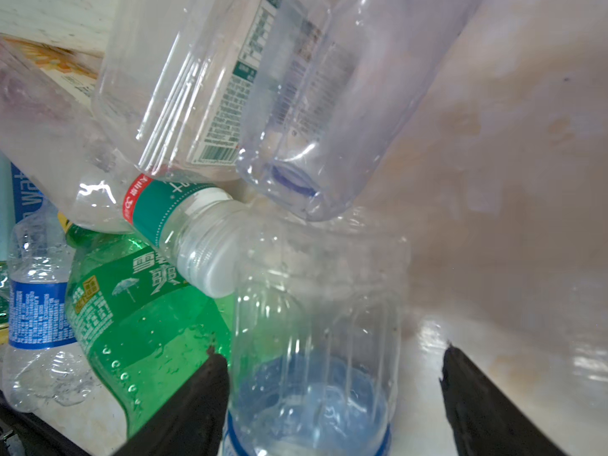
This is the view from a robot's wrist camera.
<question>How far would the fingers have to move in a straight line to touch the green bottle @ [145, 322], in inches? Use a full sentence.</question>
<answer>The green bottle @ [145, 322] is located 4.1 inches from the end effector's fingertips.</answer>
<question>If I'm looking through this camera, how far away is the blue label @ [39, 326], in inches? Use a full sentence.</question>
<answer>Measured from the camera, the blue label @ [39, 326] is 7.5 inches away.</answer>
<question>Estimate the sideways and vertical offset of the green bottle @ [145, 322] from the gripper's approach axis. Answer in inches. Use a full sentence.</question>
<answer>To line the gripper up with the green bottle @ [145, 322] in its own frame, it should move 3.7 inches left and 0.8 inches down.</answer>
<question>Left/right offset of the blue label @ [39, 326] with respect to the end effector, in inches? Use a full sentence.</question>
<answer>To line the gripper up with the blue label @ [39, 326], it needs to move 8.0 inches left.</answer>
